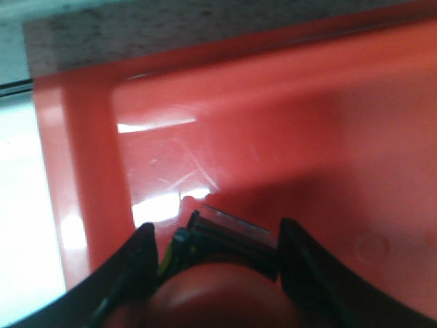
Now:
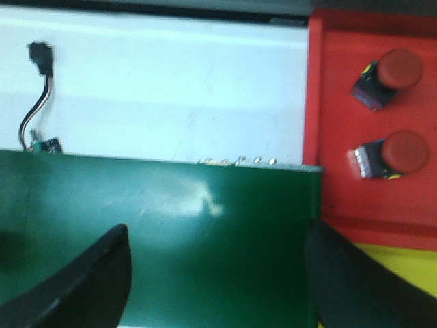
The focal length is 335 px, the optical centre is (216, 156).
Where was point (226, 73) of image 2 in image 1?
out of view
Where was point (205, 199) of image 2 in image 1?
out of view
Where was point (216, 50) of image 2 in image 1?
out of view
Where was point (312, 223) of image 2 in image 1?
on the gripper
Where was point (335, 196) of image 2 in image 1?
out of view
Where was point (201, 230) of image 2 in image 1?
out of view
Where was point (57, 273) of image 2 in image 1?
on the gripper
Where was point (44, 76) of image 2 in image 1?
out of view
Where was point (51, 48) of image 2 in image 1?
out of view
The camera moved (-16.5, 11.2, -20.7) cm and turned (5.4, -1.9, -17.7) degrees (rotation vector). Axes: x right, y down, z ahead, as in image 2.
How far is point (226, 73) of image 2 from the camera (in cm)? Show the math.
In image 1: out of view, so can't triangulate
Depth by eye ≈ 37.8 cm
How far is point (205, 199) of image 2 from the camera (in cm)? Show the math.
In image 1: out of view, so can't triangulate
Depth by eye ≈ 29.4 cm
